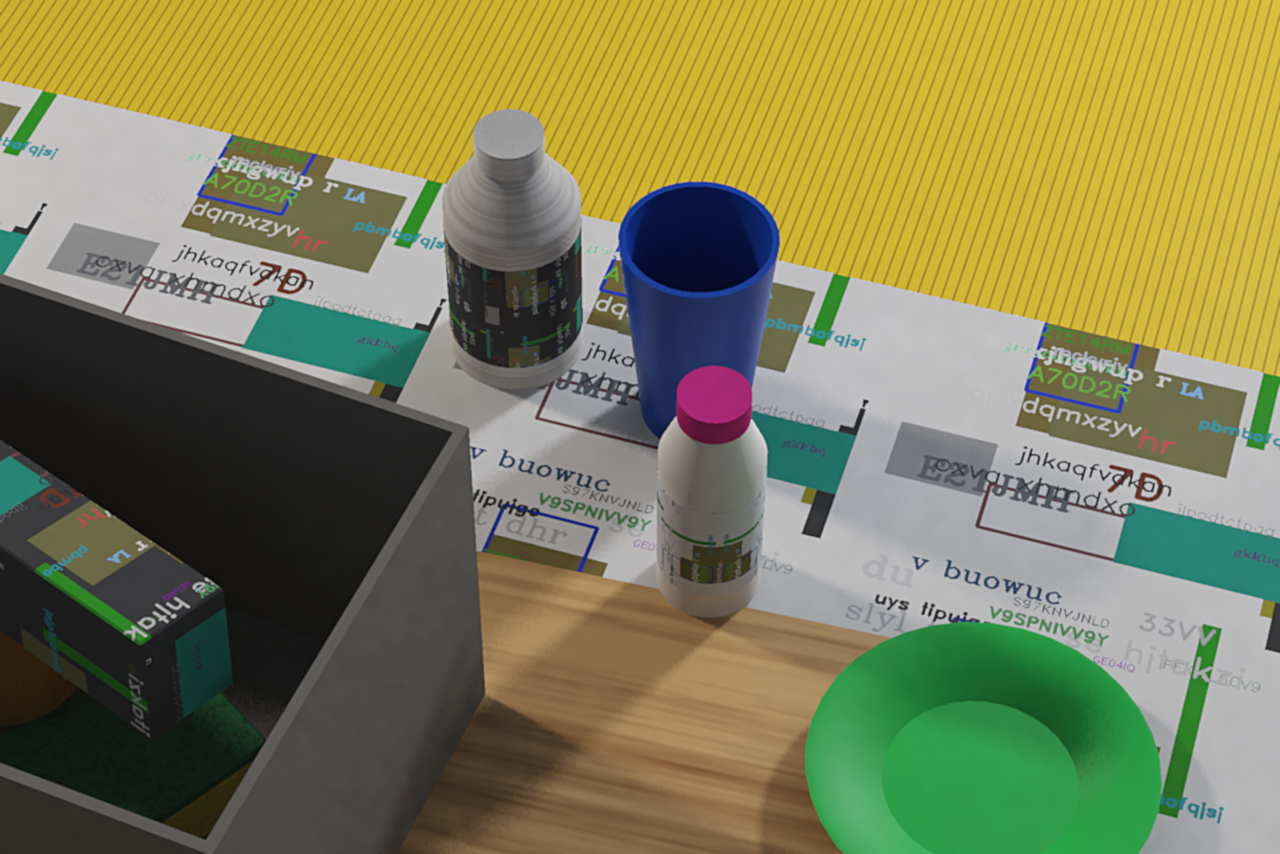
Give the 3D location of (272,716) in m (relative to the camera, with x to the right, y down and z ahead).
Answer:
(-0.150, 0.118, 1.208)

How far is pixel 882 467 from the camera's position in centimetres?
130.0

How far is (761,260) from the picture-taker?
126.2 cm

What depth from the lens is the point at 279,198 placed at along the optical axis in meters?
1.406

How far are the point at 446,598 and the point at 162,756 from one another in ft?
0.433

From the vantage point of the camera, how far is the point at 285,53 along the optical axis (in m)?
2.357

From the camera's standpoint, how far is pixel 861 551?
127.0 centimetres

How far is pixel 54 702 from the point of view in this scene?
3.781 ft

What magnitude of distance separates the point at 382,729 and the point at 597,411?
0.261 metres

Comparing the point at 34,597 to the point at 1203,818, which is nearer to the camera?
the point at 34,597

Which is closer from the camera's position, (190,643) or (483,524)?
(190,643)

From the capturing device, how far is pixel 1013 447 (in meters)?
1.308

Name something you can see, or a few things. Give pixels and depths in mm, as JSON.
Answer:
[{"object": "cup", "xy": [694, 258], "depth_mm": 1287}]

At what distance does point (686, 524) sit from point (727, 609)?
0.059 meters

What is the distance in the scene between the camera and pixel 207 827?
1166 mm

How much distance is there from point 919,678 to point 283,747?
0.314 meters

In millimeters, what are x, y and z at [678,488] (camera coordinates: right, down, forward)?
(15, 25, 1187)

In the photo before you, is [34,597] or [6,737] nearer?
[34,597]
